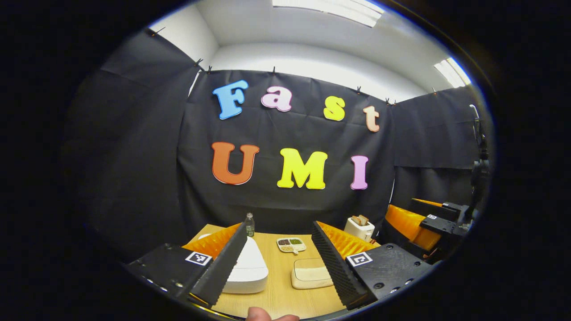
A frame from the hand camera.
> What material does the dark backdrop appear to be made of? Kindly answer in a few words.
Black fabric.
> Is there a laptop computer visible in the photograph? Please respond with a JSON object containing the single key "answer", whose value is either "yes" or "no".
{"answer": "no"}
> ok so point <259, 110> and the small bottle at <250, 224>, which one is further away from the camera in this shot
point <259, 110>
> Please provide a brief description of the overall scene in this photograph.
The photograph shows a fisheye view of a wooden-topped work surface holding several objects, with gripper jaws in the foreground. Dark curtains surround the area, and large colourful letters are mounted on the one behind the table. Bright ceiling lights are visible above the white walls.
